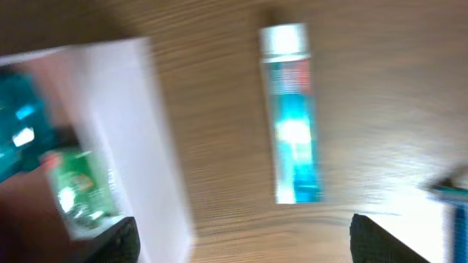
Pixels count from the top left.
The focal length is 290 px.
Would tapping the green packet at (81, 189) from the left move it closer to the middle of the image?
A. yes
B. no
A
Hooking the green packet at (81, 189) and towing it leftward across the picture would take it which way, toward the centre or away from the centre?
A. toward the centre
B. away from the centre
B
